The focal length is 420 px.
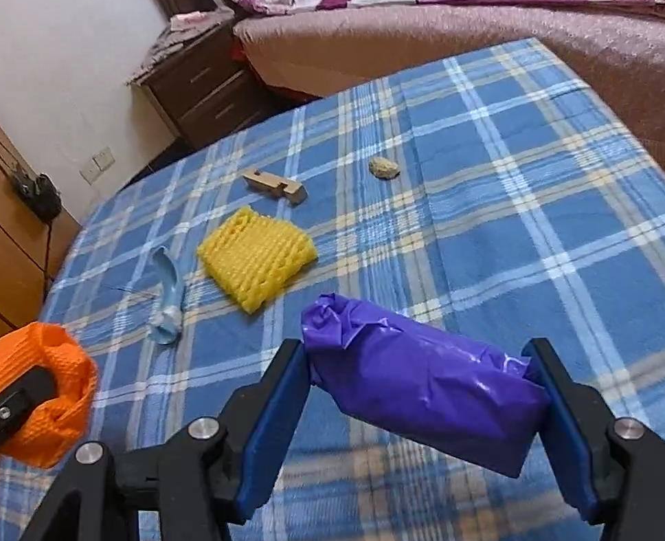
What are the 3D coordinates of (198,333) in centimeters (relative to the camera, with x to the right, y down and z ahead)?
(-8.7, 4.0, 26.0)

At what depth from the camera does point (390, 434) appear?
167 millimetres

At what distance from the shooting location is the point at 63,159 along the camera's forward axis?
162.9 centimetres

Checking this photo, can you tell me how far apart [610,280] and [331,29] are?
109.3 centimetres

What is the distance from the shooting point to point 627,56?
17.51 inches

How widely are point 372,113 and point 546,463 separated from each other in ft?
0.977

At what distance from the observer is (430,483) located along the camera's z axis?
146mm

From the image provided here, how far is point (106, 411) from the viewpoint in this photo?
0.256 meters

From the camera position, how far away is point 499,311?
0.178 m

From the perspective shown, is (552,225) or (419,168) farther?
(419,168)

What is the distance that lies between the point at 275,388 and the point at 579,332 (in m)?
0.129

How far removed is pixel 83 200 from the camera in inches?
69.53

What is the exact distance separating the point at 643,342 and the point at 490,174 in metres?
0.136

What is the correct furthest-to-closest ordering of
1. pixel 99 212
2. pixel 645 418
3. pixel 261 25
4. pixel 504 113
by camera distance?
1. pixel 261 25
2. pixel 99 212
3. pixel 504 113
4. pixel 645 418

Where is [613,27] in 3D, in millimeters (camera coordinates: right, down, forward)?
(414, -374, 458)

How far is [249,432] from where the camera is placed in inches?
3.23

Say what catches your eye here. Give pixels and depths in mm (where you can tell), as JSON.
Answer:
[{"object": "yellow foam net", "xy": [258, 260]}, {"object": "crumpled purple plastic wrapper", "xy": [426, 381], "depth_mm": 102}, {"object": "limp pale blue balloon-like scrap", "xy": [169, 305], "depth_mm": 281}, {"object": "peanut shell", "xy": [385, 169], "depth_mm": 271}]

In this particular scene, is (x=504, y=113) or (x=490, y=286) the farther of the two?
(x=504, y=113)
